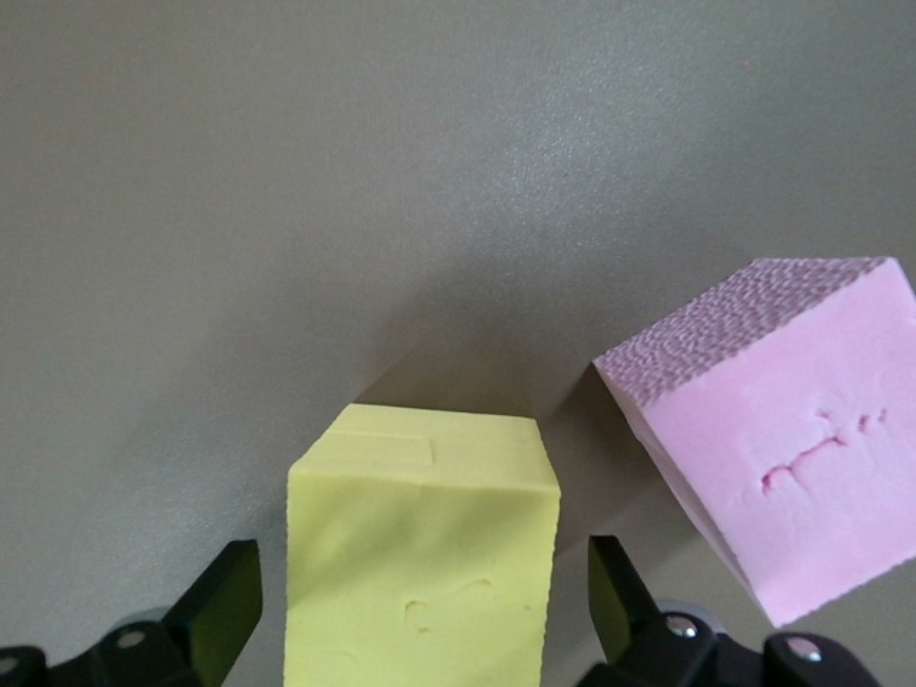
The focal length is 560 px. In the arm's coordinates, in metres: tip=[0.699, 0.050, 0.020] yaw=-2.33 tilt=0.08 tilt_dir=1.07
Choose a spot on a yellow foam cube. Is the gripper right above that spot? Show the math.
Yellow foam cube: pixel (424, 511)
Spot straight below the gripper: (425, 547)
Offset right in the image ≈ 0.005 m
Offset up in the image ≈ 0.028 m
Image right, in the arm's axes = (cos(yaw), sin(yaw)) = (cos(-2.33), sin(-2.33)) = (-0.688, -0.725)
Image up, in the arm's axes = (-sin(yaw), cos(yaw)) = (0.725, -0.688)
Move = offset right · image right + offset up · image up = 0.005 · (-0.688, -0.725) + 0.028 · (0.725, -0.688) = (0.017, -0.023) m
Target = tip + move = (0.699, 0.050) + (0.017, -0.023) = (0.716, 0.027) m
Distance to move = √(0.017² + (-0.023)²) = 0.029 m
Lined up (within 0.02 m)? 0.029 ≥ 0.02, so no
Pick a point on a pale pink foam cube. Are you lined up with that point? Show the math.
Pale pink foam cube: pixel (767, 397)
Spot straight below the gripper: (425, 547)
Offset right in the image ≈ 0.080 m
Offset up in the image ≈ 0.054 m
Image right, in the arm's axes = (cos(yaw), sin(yaw)) = (cos(-2.33), sin(-2.33)) = (-0.688, -0.725)
Image up, in the arm's axes = (-sin(yaw), cos(yaw)) = (0.725, -0.688)
Move = offset right · image right + offset up · image up = 0.080 · (-0.688, -0.725) + 0.054 · (0.725, -0.688) = (-0.016, -0.095) m
Target = tip + move = (0.699, 0.050) + (-0.016, -0.095) = (0.683, -0.045) m
Distance to move = √((-0.016)² + (-0.095)²) = 0.096 m
Lined up (within 0.02 m)? 0.096 ≥ 0.02, so no
